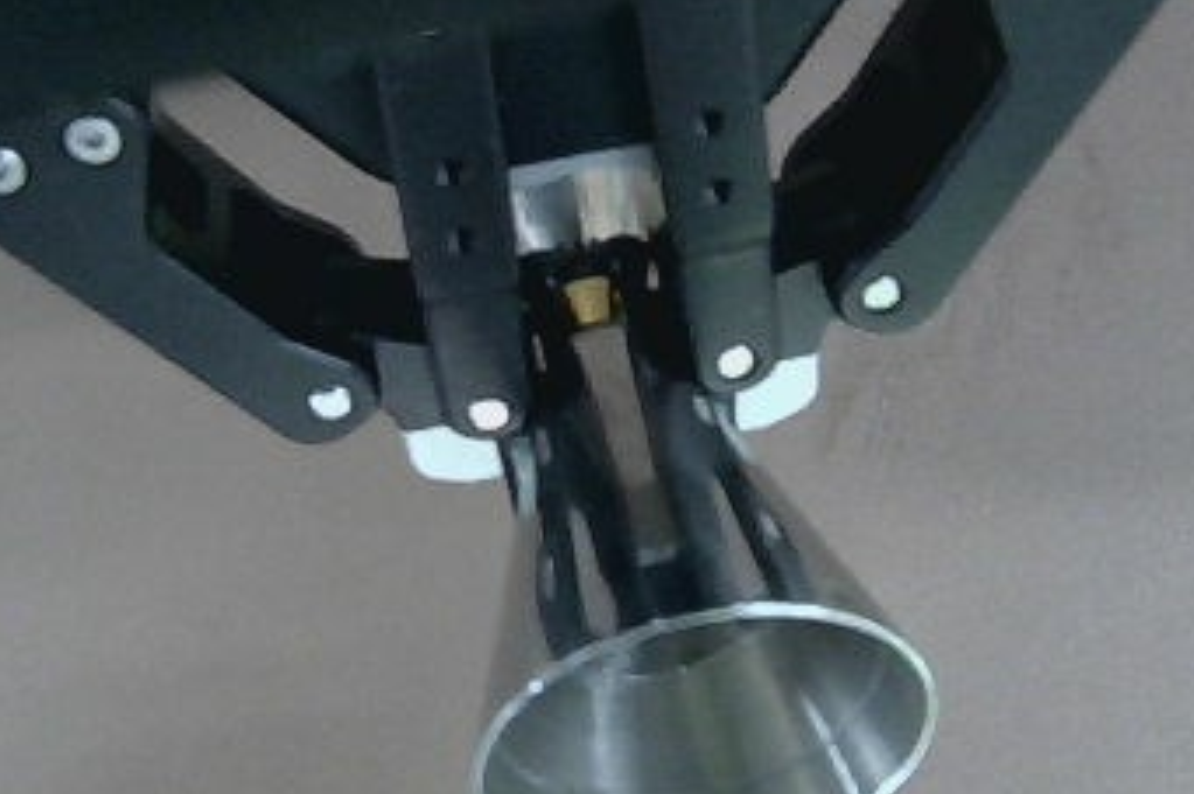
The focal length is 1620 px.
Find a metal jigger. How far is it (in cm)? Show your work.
Pixel: (712, 704)
Opposite edges: (508, 592), (898, 635)
Apparent span = √((898 − 508)² + (635 − 592)²) = 392 px
Physical span ≈ 4.3 cm
Distance from the camera = focal length × physical span ÷ apparent span = 1620 × 4.3 ÷ 392 = 17.8 cm
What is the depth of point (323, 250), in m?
0.206
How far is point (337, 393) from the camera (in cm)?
19.4
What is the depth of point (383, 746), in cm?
34.7
